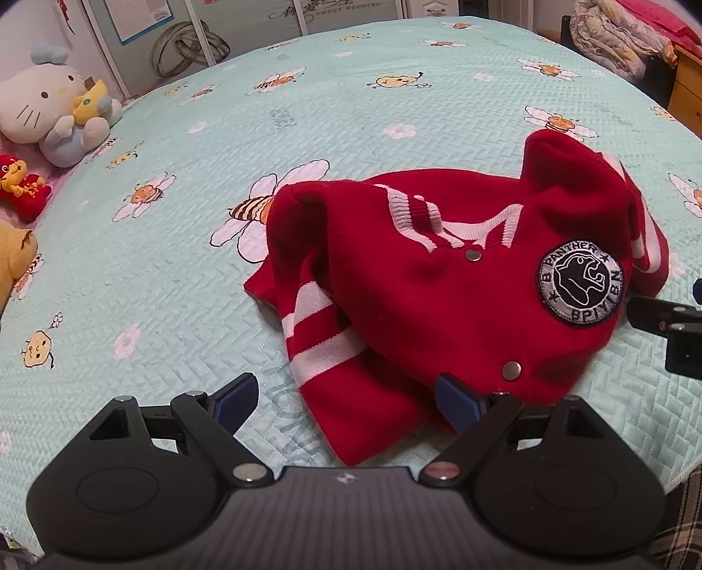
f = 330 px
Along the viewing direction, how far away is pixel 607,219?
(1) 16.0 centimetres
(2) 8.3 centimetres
1

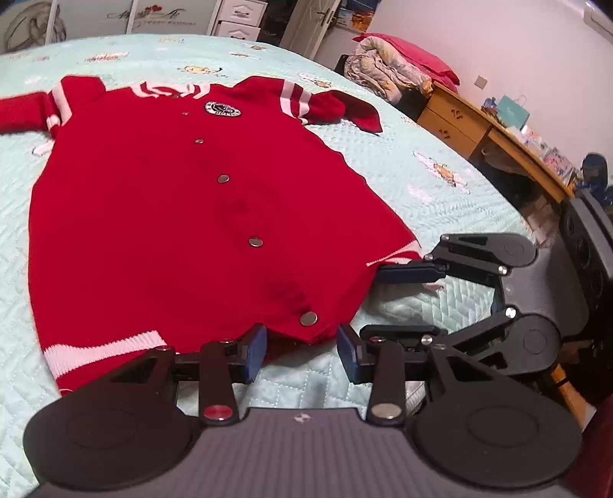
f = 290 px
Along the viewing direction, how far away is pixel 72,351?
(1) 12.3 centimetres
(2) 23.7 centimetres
1

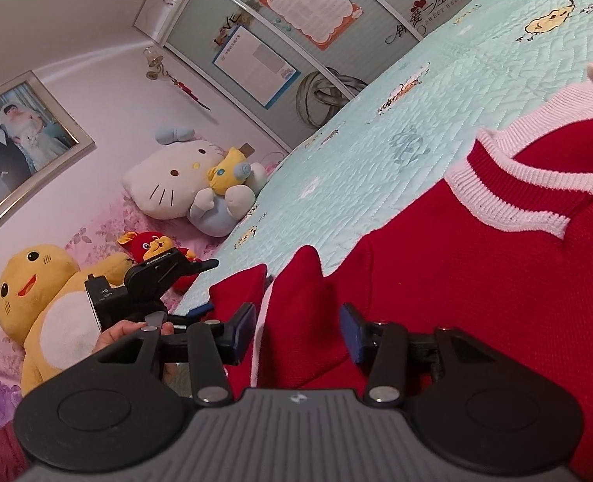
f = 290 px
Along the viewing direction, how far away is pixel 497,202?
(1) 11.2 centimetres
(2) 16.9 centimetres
1

